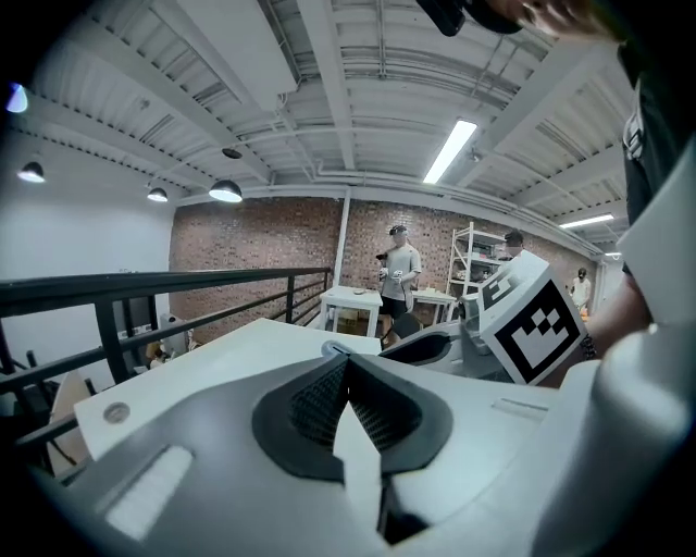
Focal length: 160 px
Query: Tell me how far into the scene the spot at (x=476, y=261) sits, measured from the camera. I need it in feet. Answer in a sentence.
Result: The spot at (x=476, y=261) lies at roughly 7.8 ft from the camera.
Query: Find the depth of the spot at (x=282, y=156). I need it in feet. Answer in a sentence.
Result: The depth of the spot at (x=282, y=156) is 8.3 ft.
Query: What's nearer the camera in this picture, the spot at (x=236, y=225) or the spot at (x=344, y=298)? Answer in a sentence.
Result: Of the spot at (x=236, y=225) and the spot at (x=344, y=298), nearest the camera position is the spot at (x=344, y=298).
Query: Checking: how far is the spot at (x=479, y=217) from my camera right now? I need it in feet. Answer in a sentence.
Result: The image puts the spot at (x=479, y=217) at a depth of 9.1 ft.
